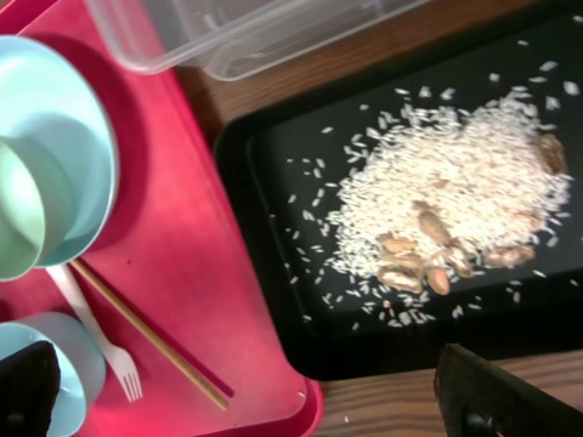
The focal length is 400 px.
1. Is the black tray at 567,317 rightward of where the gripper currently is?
Yep
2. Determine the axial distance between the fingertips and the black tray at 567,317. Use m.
0.126 metres
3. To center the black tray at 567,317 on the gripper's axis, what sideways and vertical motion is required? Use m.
Right by 0.200 metres and down by 0.087 metres
